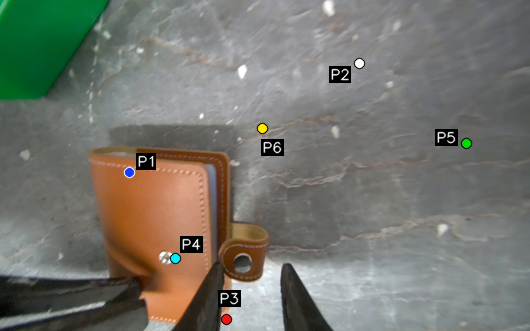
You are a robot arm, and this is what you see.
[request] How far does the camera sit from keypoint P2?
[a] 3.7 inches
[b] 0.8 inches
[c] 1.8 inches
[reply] [a] 3.7 inches
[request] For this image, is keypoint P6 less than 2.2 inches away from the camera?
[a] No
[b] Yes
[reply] [a] No
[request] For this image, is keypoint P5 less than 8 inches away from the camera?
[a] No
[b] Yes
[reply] [b] Yes
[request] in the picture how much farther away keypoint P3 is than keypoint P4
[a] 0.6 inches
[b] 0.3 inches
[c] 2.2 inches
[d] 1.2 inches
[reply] [d] 1.2 inches
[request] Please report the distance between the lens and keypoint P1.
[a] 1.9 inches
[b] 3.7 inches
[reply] [b] 3.7 inches
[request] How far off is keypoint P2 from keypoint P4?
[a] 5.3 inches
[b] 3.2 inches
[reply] [a] 5.3 inches
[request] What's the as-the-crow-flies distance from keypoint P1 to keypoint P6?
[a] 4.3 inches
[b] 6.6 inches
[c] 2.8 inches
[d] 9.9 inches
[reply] [c] 2.8 inches
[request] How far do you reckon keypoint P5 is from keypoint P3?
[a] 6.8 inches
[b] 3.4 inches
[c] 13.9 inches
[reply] [a] 6.8 inches
